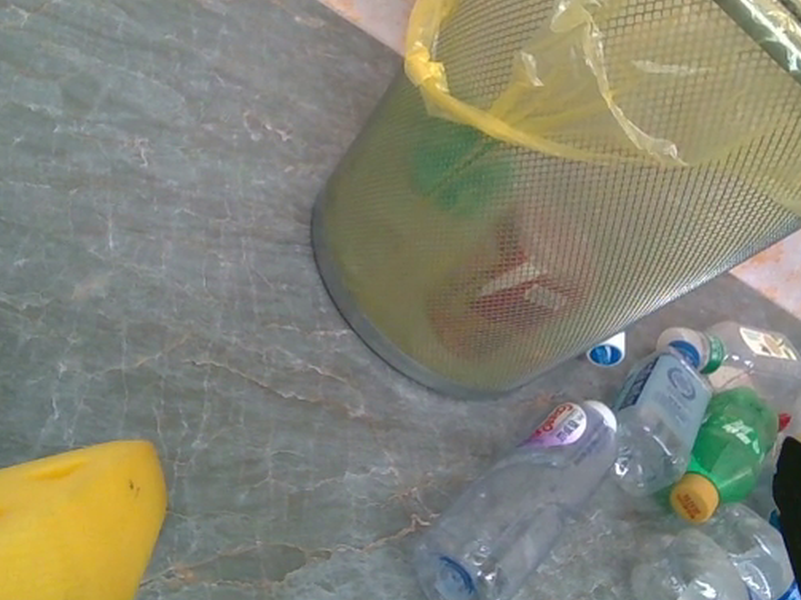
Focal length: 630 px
To line the gripper up with the white-capped bottle at (x=685, y=580), it should move 135 mm to the right and 280 mm down.
Counting only the direction the gripper points, the white-capped bottle at (x=685, y=580) is ahead of the jaw tips by 184 mm.
